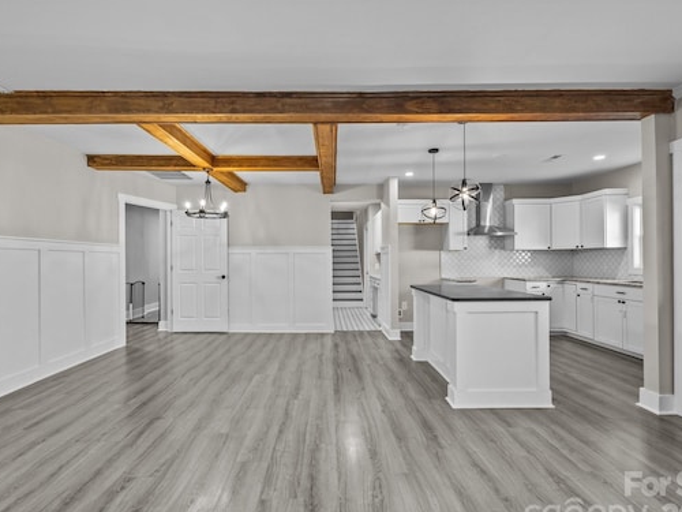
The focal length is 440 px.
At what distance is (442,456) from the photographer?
110 inches

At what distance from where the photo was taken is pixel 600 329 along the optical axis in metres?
6.22

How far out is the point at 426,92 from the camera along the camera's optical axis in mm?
3624

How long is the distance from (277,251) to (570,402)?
512 cm

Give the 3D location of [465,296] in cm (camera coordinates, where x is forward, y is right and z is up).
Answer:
(383, 107, -35)

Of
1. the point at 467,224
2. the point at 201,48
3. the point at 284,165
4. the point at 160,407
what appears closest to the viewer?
the point at 201,48

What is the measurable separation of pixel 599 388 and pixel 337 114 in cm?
359

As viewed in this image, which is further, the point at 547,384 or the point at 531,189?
the point at 531,189

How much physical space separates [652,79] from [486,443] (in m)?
3.03

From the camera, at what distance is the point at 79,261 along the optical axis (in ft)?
17.6

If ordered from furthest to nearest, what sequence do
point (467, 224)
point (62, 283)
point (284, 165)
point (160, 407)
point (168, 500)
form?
1. point (467, 224)
2. point (284, 165)
3. point (62, 283)
4. point (160, 407)
5. point (168, 500)

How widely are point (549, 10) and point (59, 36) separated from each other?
2.90 meters

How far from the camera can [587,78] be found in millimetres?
3465

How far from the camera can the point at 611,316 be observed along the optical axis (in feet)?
19.7

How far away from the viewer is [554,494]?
7.76 ft

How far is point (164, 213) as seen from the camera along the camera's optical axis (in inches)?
306

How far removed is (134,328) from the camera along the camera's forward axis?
8.10 m

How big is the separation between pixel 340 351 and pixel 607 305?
12.1 ft

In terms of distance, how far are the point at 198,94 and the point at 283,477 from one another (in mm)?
2921

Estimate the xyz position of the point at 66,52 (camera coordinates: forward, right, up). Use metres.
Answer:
(2.89, -1.83, 1.35)

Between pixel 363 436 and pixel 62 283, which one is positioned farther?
pixel 62 283

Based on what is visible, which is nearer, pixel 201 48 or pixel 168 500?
pixel 168 500

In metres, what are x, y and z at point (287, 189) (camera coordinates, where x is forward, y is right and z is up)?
(7.79, -0.96, 1.18)
